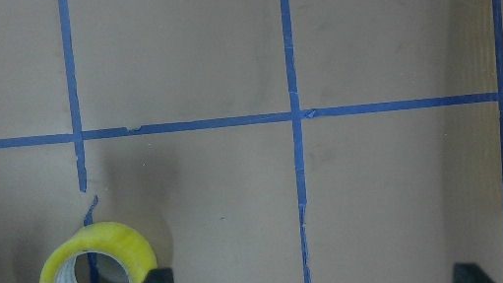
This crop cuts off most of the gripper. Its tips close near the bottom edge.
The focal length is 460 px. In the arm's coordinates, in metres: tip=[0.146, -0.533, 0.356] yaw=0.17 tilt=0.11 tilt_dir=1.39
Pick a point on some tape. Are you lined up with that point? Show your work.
Tape: pixel (115, 241)
Where the gripper would land: (279, 161)
Error right in the picture ≈ -0.174 m
Error up in the picture ≈ -0.074 m
Picture right, in the arm's axes = (cos(yaw), sin(yaw)) = (cos(0.17), sin(0.17)) = (0.986, 0.169)
Picture up, in the arm's axes = (-sin(yaw), cos(yaw)) = (-0.169, 0.986)
Move = error right × picture right + error up × picture up = -0.174 × (0.986, 0.169) + (-0.074) × (-0.169, 0.986) = (-0.159, -0.102) m
Target = tip + move = (0.146, -0.533) + (-0.159, -0.102) = (-0.013, -0.635) m
Distance to move = √((-0.159)² + (-0.102)²) = 0.189 m
Lined up (within 0.02 m)? 0.189 ≥ 0.02, so no
